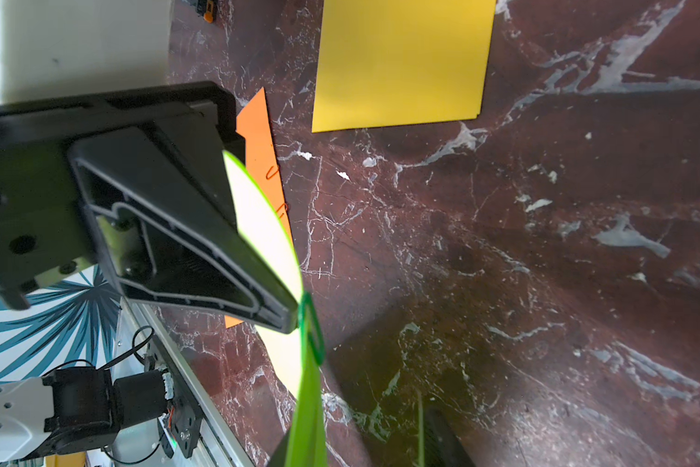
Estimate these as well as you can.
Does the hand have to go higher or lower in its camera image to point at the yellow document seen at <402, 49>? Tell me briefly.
Up in the wrist-cam view.
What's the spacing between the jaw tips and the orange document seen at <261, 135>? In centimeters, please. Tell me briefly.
29.8 centimetres, roughly.
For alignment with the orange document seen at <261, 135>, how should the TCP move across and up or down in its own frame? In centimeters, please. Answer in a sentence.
The gripper should go 11.0 centimetres to the left and 4.2 centimetres up.
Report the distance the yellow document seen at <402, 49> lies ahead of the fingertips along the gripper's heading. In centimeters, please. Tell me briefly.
18.7 centimetres more.
